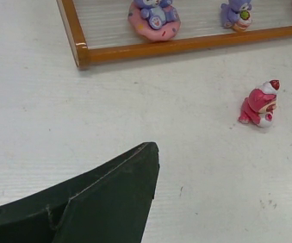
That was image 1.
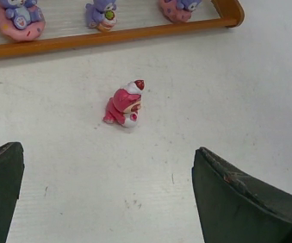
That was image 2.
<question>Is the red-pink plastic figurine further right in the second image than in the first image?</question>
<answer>no</answer>
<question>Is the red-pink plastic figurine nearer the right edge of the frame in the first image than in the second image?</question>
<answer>yes</answer>
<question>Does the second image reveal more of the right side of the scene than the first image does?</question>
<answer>yes</answer>
